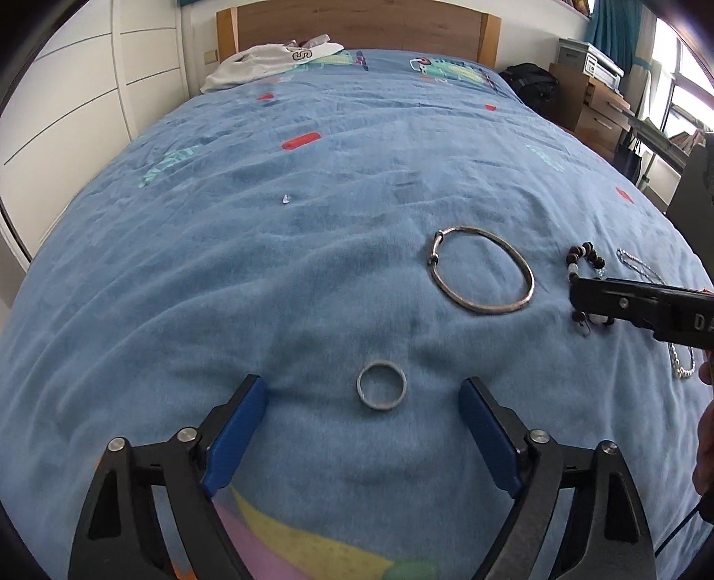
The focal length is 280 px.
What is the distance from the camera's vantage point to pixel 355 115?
31.1 cm

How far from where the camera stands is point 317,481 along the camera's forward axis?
8.4cm

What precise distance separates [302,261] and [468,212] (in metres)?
0.121

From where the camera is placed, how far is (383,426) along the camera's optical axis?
98 mm

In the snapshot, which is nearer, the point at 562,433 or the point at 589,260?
the point at 562,433

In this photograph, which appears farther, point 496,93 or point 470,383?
point 496,93

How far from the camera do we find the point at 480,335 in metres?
0.122

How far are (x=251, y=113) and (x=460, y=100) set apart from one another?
1.536 feet

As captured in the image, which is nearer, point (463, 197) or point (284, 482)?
point (284, 482)

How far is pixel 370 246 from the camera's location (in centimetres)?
15.1

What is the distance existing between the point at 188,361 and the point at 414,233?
0.142 metres

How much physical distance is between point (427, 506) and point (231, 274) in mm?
142

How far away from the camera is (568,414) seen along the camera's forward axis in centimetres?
9.8

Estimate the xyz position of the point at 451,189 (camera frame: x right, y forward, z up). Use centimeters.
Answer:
(7.0, 19.4, 9.0)

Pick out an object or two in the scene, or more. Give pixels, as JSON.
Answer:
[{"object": "small silver ring", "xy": [382, 391]}, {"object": "silver bangle", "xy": [482, 275]}, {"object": "bracelet", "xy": [585, 263]}, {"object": "dresser", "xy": [598, 103]}, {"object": "wooden headboard", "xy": [357, 24]}, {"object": "black bag", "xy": [530, 82]}]

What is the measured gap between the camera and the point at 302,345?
0.377ft

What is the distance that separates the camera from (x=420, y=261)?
147 mm

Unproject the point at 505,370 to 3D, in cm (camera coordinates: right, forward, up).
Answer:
(6.6, 11.2, -3.1)
